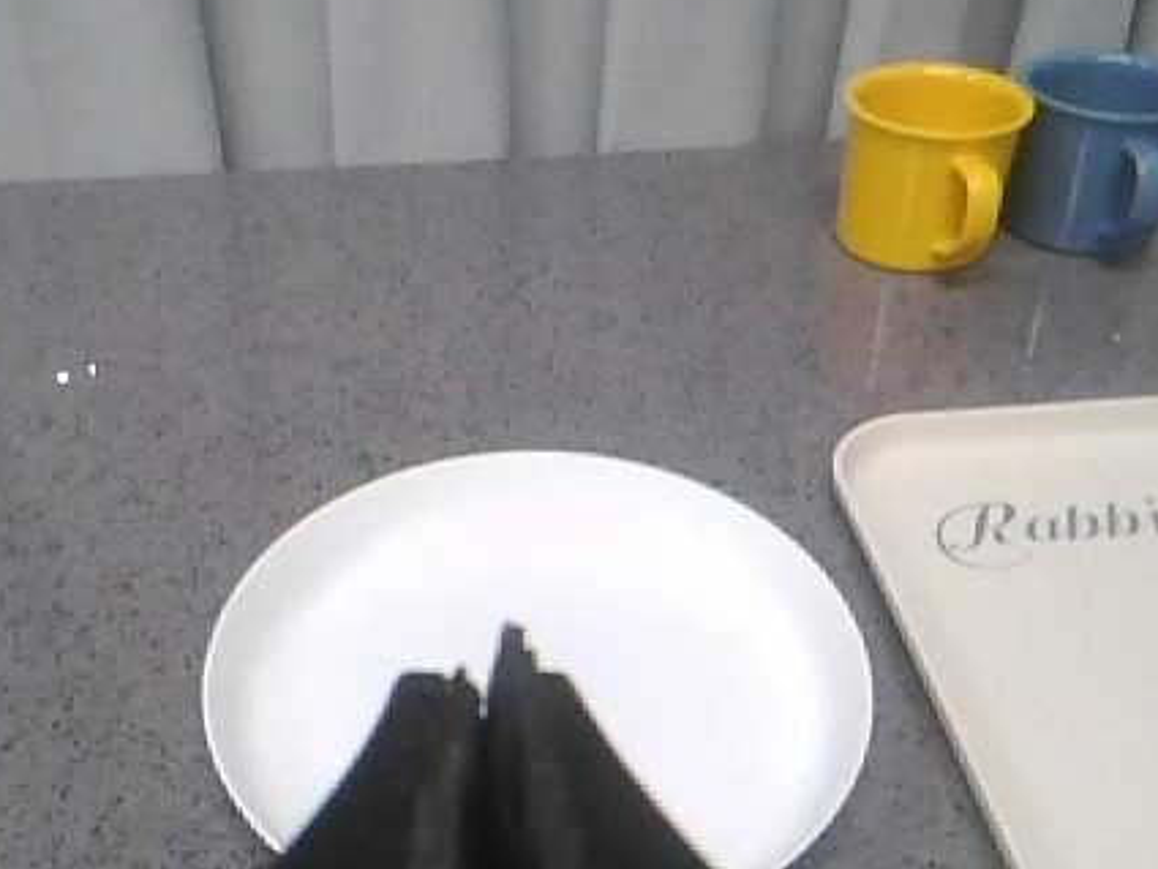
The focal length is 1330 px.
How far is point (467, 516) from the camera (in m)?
0.446
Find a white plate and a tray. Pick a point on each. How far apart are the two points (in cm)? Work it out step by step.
White plate: pixel (709, 644), depth ≈ 40.7 cm
Tray: pixel (1121, 578), depth ≈ 41.6 cm
Difference across the image ≈ 13.0 cm
Depth difference = 41.6 - 40.7 = 0.9 cm
Distance = sqrt(difference across the image^2 + depth difference^2) = sqrt(13.0^2 + 0.9^2) = 13.0 cm
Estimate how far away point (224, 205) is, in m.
0.653
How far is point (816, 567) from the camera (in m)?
0.402
